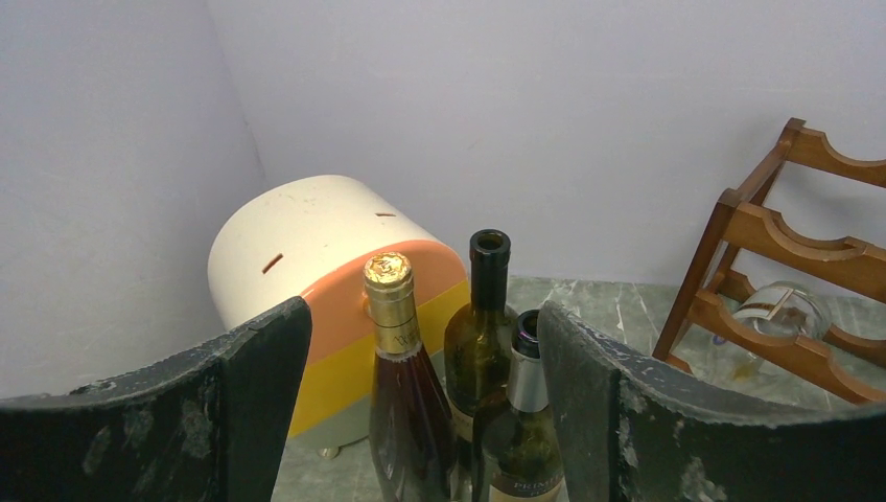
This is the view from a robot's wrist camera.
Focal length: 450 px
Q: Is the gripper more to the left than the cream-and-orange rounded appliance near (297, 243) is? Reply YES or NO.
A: NO
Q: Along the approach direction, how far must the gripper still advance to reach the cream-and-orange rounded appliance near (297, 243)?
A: 7.1 inches
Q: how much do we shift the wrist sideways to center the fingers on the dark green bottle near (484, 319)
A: 1.5 inches to the right
